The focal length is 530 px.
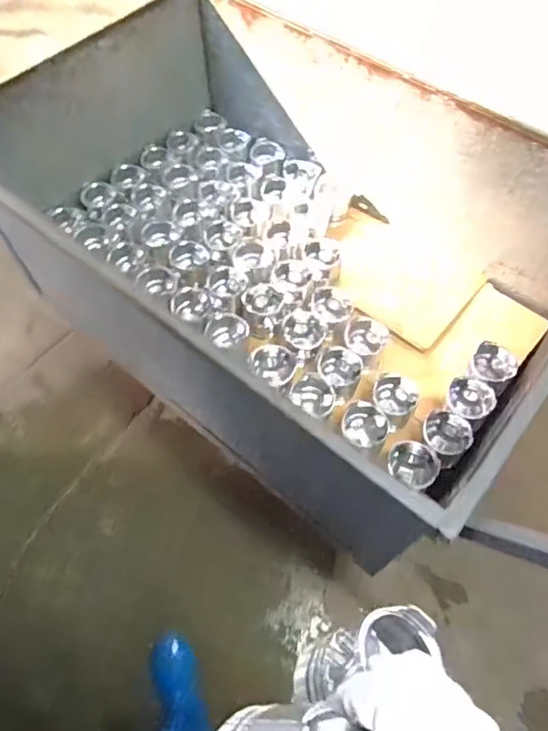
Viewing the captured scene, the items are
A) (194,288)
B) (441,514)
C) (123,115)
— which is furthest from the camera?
(123,115)

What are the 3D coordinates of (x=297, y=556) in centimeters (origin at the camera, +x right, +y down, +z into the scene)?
(5.6, 46.7, 130.2)

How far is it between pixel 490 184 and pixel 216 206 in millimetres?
623

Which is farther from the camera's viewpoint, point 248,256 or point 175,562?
point 175,562

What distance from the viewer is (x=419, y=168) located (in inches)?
48.00

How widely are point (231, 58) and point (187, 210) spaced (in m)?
0.438

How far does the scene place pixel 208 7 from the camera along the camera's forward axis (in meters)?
1.277

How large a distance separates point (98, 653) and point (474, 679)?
2.823 feet

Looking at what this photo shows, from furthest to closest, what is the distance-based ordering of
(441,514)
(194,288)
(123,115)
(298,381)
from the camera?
(123,115), (194,288), (298,381), (441,514)

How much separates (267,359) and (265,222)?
38.5 centimetres

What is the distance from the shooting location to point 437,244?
1314 mm

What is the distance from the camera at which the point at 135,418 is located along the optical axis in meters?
1.421

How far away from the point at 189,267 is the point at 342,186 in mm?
440

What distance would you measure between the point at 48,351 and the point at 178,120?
745 millimetres

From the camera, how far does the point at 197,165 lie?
1.385 meters

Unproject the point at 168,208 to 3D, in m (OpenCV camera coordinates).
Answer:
(-0.257, -0.382, 1.296)

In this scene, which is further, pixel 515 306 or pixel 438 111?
pixel 515 306

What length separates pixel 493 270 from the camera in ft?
4.074

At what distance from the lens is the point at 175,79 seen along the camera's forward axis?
4.411 feet

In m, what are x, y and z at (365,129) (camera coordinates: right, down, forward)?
(0.211, -0.541, 1.222)

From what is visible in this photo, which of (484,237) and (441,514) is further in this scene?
(484,237)

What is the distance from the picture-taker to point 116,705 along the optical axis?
124.2 cm

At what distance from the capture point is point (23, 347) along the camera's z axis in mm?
1545
